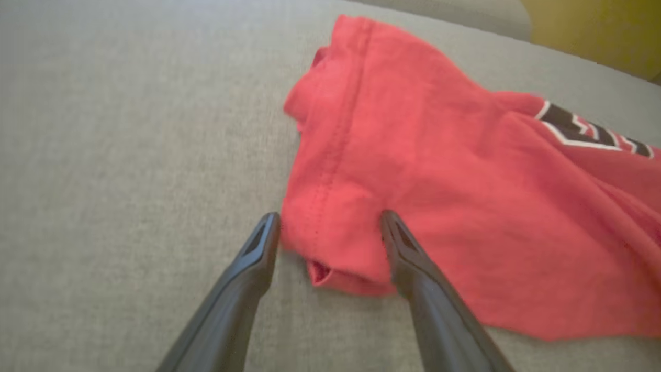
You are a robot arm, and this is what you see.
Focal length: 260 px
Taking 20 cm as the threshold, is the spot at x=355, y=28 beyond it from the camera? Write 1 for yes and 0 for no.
0
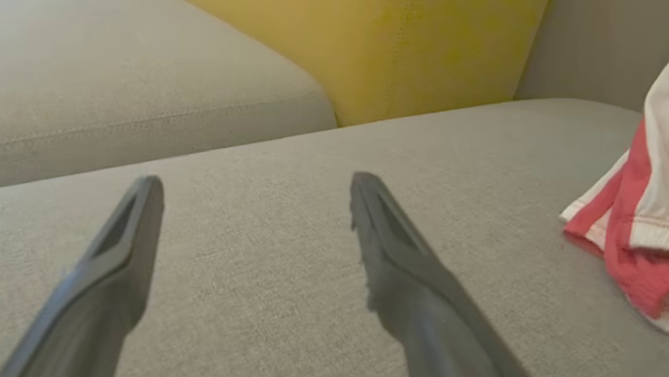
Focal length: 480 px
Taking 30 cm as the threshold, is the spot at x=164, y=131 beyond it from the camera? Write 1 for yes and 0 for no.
1
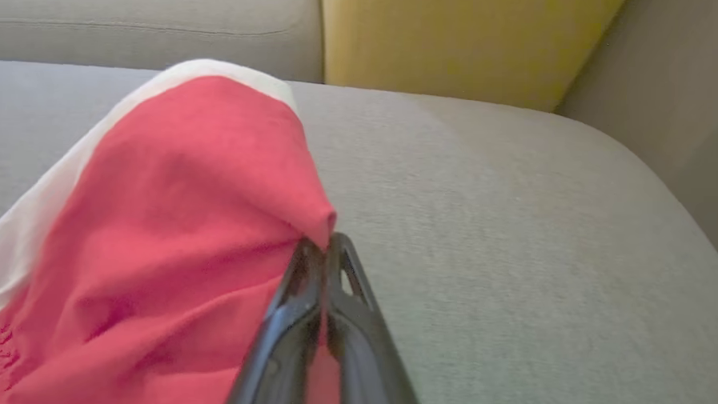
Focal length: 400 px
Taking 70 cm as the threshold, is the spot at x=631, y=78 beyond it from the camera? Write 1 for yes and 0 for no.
0
